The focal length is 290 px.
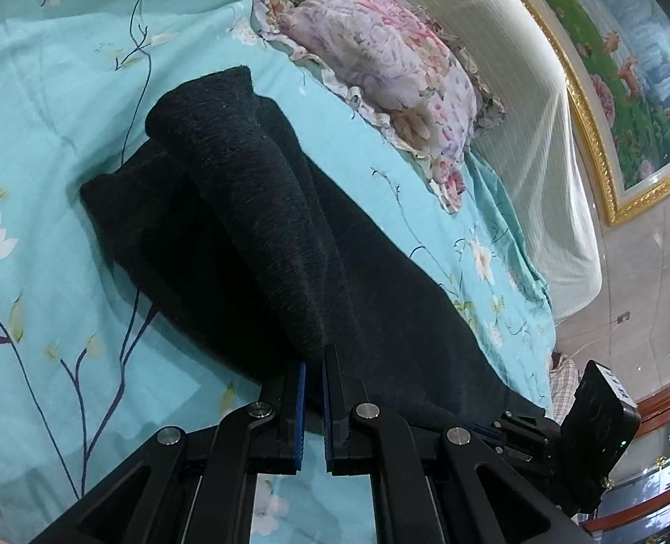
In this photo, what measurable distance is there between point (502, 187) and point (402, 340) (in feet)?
1.915

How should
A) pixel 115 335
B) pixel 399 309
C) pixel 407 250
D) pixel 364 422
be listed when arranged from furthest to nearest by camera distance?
pixel 407 250 > pixel 399 309 > pixel 115 335 > pixel 364 422

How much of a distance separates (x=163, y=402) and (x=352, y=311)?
10.8cm

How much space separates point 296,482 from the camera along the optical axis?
122 mm

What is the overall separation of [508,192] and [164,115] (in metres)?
0.735

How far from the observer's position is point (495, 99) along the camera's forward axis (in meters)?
0.448

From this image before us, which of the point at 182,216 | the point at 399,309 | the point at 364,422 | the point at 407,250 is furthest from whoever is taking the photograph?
the point at 407,250

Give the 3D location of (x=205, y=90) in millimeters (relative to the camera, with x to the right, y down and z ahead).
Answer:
(-42, -62, 79)

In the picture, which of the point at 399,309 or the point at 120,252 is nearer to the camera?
the point at 120,252

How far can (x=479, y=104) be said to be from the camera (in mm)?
453

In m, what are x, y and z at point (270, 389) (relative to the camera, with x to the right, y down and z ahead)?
(-0.020, 0.038, 0.088)

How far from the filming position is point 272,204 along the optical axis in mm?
92

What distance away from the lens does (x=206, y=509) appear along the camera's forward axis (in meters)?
0.039

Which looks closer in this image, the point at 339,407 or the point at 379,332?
the point at 339,407

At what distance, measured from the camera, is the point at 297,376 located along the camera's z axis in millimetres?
95

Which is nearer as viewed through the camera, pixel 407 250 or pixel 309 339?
pixel 309 339

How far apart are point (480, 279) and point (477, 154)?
0.922ft

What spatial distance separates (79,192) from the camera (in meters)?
0.093

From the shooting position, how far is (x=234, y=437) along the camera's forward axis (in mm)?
62

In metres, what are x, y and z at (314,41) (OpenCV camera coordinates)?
(-0.020, -0.307, 0.304)

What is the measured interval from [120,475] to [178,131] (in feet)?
0.306

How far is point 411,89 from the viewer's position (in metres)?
0.363
